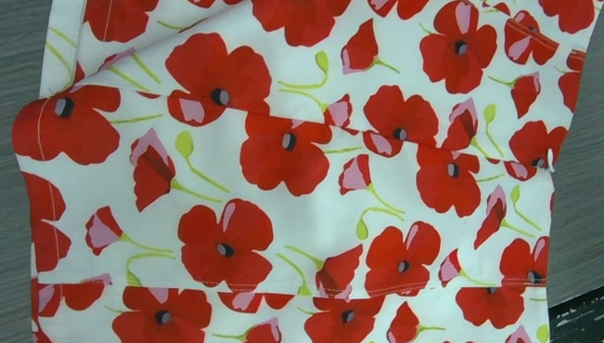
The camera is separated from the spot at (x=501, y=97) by 31.5 cm.
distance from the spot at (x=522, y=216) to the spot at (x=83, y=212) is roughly 32.7 cm
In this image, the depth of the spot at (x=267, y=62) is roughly 25.3 cm.
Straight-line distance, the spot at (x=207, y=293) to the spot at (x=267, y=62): 15.3 cm.
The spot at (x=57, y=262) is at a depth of 24.6 cm.
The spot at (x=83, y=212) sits 24.4 cm from the camera.
